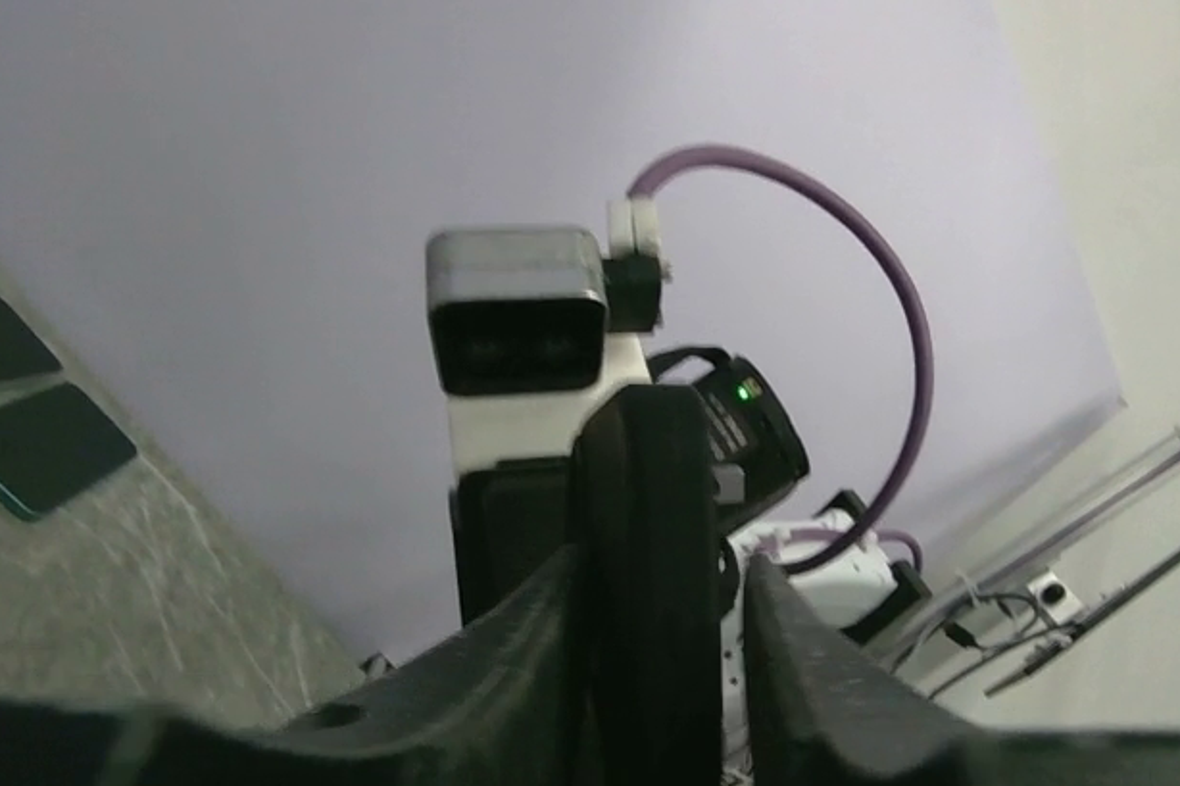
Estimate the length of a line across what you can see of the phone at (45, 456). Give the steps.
Actual span ≈ 7.6 cm
Endpoints: (12, 403), (72, 499)
Span in pixels = √((72 - 12)² + (499 - 403)²) = 113 px
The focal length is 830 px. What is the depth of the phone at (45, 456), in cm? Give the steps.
Depth = focal length × actual span / span in pixels = 830 × 7.6 / 113 = 55.8 cm
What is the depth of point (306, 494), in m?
0.752
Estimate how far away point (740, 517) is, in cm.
30.7
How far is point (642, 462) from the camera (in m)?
0.115
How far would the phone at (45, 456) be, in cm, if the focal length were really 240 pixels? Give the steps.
Depth = focal length × actual span / span in pixels = 240 × 7.6 / 113 = 16.1 cm
